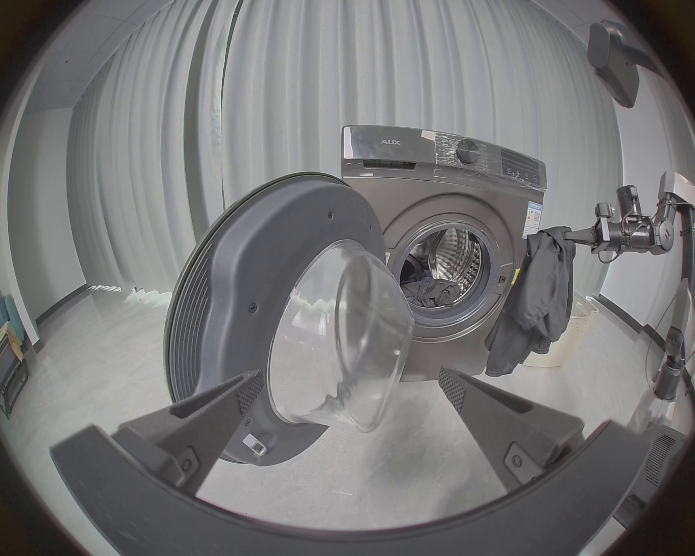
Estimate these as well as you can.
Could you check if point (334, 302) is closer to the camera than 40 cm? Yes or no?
yes
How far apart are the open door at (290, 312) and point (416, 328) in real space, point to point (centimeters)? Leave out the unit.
50.0
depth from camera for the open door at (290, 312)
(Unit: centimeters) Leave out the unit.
17.4
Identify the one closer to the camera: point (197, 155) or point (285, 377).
point (285, 377)
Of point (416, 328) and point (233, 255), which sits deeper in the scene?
point (416, 328)
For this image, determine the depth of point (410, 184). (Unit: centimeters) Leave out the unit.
39.8
